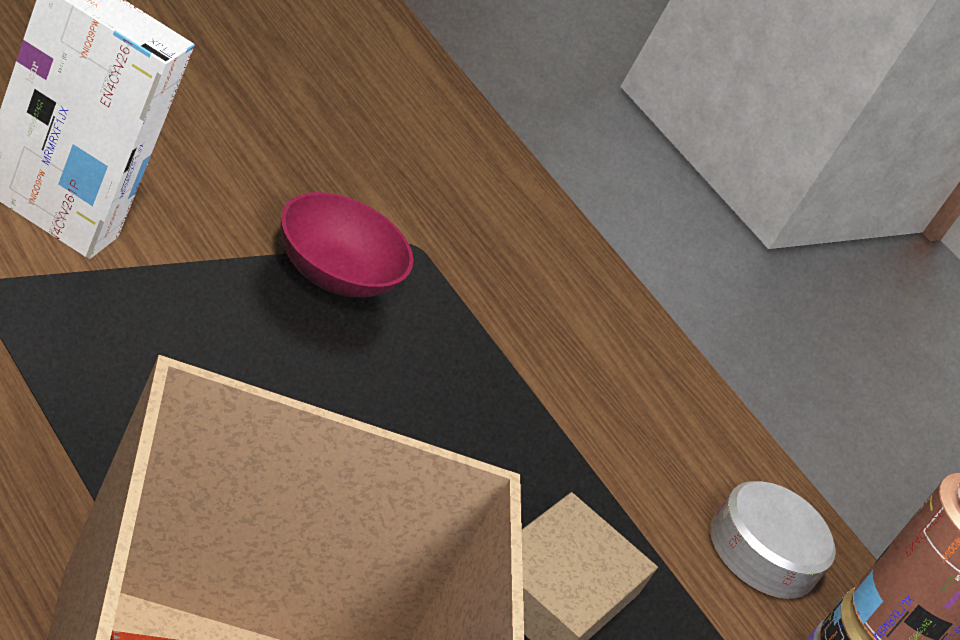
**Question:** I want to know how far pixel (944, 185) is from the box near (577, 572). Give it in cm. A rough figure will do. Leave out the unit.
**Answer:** 253

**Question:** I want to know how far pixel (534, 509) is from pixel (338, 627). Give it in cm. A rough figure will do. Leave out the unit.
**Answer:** 23

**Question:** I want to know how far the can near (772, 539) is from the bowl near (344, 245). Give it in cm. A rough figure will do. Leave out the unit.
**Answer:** 38

